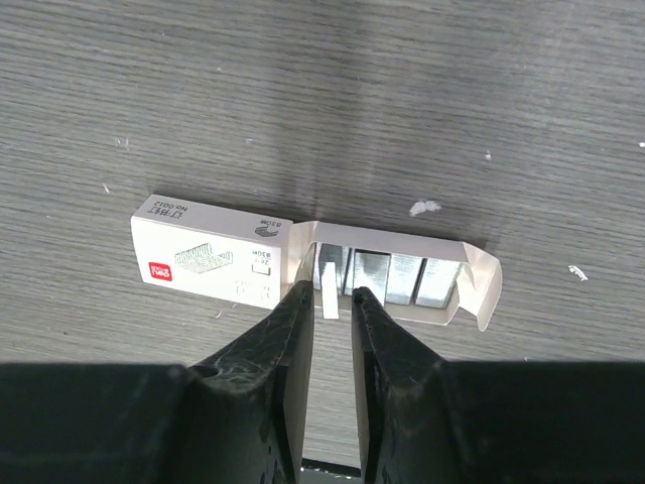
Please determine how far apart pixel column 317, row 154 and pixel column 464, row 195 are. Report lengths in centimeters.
5.1 centimeters.
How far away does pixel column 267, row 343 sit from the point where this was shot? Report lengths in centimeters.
9.1 centimeters.
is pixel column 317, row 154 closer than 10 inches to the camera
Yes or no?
Yes.
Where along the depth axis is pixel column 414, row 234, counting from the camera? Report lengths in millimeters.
157 millimeters.
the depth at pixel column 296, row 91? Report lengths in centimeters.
13.3 centimeters.
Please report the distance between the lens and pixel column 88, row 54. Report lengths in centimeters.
13.5 centimeters.
